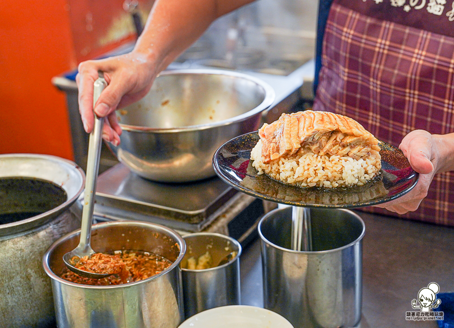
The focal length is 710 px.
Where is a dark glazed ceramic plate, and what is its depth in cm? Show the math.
Position in the image: (313, 196)
Opposite edges: (214, 169), (412, 187)
Apparent size = sqrt((412 - 214)^2 + (187 - 169)^2) = 199 px
Real size: about 22.2 cm
Depth = focal length * real size / apparent size = 710 * 22.2 / 199 = 79.2 cm
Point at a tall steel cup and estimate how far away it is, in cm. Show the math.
Position in the image: (314, 270)
Opposite edges: (289, 207), (325, 327)
Apparent size = sqrt((325 - 289)^2 + (327 - 207)^2) = 125 px
Real size: about 14.5 cm
Depth = focal length * real size / apparent size = 710 * 14.5 / 125 = 82.4 cm
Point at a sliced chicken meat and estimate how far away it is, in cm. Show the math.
Position in the image: (316, 135)
Opposite edges: (259, 134), (378, 141)
Apparent size = sqrt((378 - 259)^2 + (141 - 134)^2) = 119 px
Real size: about 14.0 cm
Depth = focal length * real size / apparent size = 710 * 14.0 / 119 = 83.5 cm
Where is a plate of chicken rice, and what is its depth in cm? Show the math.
Position in the image: (316, 163)
Opposite edges: (214, 156), (417, 174)
Apparent size = sqrt((417 - 214)^2 + (174 - 156)^2) = 204 px
Real size: about 23.5 cm
Depth = focal length * real size / apparent size = 710 * 23.5 / 204 = 81.8 cm
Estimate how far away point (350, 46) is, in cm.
114.6
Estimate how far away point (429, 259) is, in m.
0.98
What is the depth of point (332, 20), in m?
1.17
